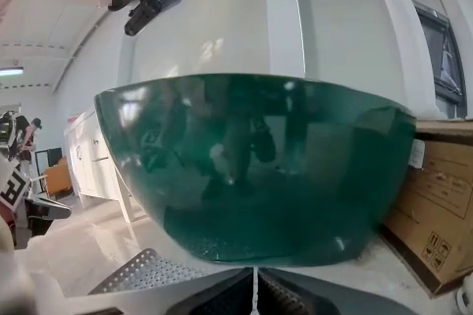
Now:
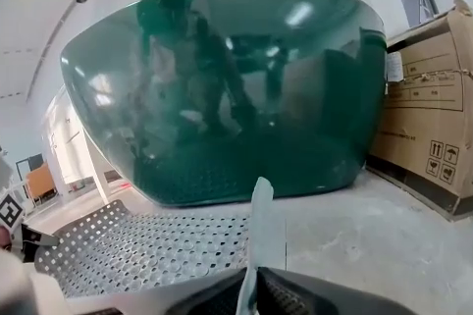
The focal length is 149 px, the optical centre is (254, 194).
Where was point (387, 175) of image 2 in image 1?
[389, 243]
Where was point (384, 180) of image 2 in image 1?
[386, 246]
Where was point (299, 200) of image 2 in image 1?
[312, 269]
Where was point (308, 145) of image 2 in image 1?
[327, 234]
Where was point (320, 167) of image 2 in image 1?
[333, 247]
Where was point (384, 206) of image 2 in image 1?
[378, 281]
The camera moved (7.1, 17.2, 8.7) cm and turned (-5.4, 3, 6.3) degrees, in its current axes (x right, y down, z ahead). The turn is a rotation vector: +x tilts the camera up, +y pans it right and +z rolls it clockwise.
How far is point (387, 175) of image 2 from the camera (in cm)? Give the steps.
Same point in image 1: (389, 243)
Lens distortion: too large to triangulate
Depth by eye ≈ 45.9 cm
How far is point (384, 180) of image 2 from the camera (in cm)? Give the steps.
Same point in image 1: (386, 246)
Lens distortion: too large to triangulate
Depth by eye ≈ 47.2 cm
